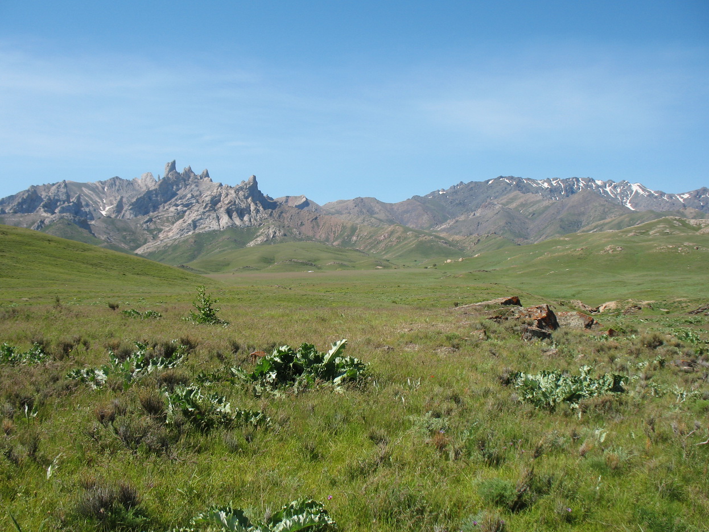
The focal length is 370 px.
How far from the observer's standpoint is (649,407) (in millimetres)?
7434

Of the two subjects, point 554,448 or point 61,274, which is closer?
point 554,448

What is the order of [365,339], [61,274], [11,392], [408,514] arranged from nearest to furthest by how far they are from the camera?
[408,514] → [11,392] → [365,339] → [61,274]

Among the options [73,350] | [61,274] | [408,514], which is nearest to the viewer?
[408,514]

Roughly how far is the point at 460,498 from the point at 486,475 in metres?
0.62

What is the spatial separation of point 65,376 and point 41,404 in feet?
4.00

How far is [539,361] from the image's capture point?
38.1ft

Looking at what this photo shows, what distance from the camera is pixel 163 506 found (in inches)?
142

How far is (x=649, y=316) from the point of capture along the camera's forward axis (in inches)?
1356

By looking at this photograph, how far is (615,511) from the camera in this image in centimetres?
399

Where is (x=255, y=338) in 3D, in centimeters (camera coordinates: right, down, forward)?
(-359, 267, 1341)

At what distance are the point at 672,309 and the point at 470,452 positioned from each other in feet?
156

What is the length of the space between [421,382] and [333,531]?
16.9ft

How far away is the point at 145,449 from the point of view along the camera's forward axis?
4.48m

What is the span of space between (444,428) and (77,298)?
49488mm

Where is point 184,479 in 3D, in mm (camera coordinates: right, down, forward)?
(-1869, 2363, 4037)

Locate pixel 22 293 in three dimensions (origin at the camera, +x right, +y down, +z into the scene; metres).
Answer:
(-41.59, 3.62, 45.99)

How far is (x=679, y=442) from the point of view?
18.4 ft

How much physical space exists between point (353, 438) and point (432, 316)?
64.7ft

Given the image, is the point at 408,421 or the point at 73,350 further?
the point at 73,350

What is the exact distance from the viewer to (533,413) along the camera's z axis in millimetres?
6800

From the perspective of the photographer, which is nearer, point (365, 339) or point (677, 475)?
point (677, 475)

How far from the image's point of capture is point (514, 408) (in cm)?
682
